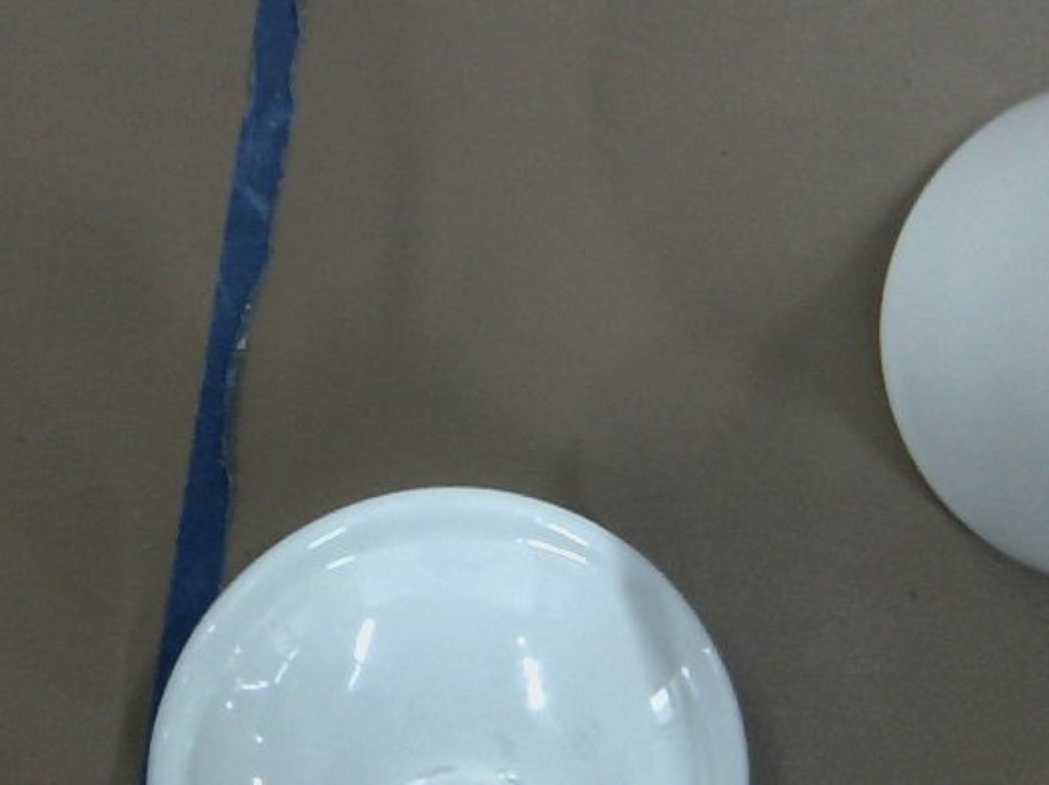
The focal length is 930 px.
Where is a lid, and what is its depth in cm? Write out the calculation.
Location: (448, 646)
Edges: (192, 636), (708, 636)
Apparent size = 708 - 192 = 516 px
Actual size: about 9.2 cm
Distance from the camera = focal length * actual size / apparent size = 930 * 9.2 / 516 = 16.6 cm
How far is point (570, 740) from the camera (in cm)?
16.3
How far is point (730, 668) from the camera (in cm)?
17.9
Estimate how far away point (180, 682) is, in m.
0.163
